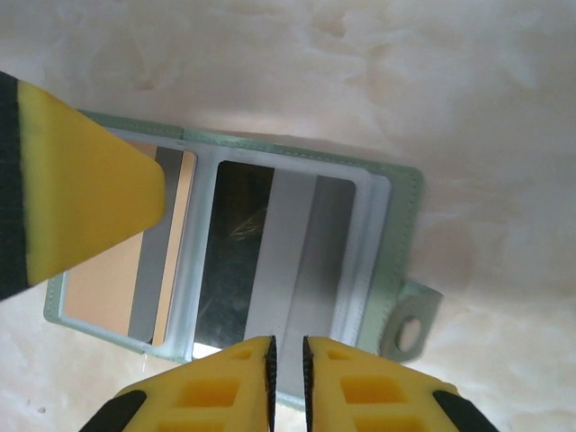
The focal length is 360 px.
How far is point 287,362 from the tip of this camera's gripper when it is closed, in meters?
0.050

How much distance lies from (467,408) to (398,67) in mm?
115

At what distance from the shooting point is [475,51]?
4.86 inches

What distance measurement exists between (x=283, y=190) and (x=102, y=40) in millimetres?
116

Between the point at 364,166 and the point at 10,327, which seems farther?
the point at 10,327

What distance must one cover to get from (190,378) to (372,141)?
4.05 inches

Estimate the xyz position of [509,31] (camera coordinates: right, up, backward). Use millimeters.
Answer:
(76, 65, -120)

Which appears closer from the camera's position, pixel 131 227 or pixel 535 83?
pixel 131 227

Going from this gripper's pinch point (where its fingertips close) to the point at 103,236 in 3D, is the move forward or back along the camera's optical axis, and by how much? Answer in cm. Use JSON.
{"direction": "back", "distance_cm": 1.9}

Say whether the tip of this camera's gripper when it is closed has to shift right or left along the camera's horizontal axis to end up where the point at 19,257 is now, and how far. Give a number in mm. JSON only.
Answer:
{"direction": "left", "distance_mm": 46}

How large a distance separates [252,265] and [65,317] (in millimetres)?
104

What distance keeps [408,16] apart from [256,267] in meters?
0.110

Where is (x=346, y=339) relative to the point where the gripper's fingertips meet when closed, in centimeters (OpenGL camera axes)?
(2.2, -1.0, -4.0)

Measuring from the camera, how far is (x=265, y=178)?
13.7 centimetres

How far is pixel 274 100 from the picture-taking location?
0.472ft

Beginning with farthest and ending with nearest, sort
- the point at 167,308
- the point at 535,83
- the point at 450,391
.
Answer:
1. the point at 167,308
2. the point at 535,83
3. the point at 450,391

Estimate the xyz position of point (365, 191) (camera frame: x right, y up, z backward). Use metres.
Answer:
(0.028, 0.010, -0.128)

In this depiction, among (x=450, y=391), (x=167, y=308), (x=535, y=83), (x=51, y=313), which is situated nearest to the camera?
(x=450, y=391)

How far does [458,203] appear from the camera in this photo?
0.128 meters

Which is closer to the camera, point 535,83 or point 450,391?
point 450,391

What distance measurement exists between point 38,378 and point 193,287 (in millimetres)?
116

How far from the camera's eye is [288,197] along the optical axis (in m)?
0.135

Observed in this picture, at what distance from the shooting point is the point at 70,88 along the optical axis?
17.1cm

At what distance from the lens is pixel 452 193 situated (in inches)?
5.05

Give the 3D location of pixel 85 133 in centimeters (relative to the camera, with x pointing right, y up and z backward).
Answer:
(-4.0, 1.7, -6.9)

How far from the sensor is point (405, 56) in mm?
130

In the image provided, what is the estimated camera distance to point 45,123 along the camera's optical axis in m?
0.061
